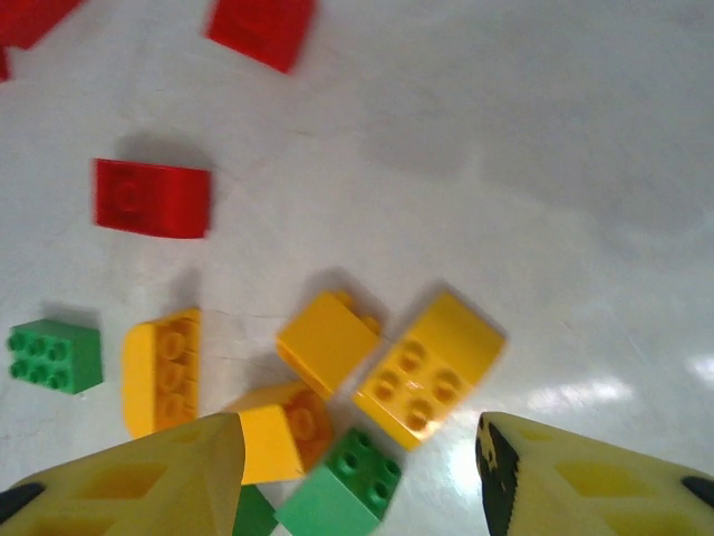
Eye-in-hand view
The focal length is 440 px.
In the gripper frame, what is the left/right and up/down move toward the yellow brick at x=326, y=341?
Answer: 0.012 metres left, 0.029 metres down
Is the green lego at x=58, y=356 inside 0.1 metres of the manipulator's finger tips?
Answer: no
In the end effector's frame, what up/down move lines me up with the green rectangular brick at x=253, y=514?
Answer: 0.129 metres down
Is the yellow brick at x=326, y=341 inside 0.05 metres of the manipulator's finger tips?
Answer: no
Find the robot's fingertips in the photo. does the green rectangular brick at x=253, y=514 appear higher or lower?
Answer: lower
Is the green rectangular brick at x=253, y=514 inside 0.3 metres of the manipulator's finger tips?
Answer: yes
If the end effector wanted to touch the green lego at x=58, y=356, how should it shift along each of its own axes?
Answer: 0.159 metres left, 0.072 metres down, 0.120 metres forward
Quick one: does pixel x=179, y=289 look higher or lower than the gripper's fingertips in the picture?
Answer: higher
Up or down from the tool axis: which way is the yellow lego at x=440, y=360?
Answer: down
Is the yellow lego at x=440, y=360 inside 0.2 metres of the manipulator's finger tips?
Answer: yes
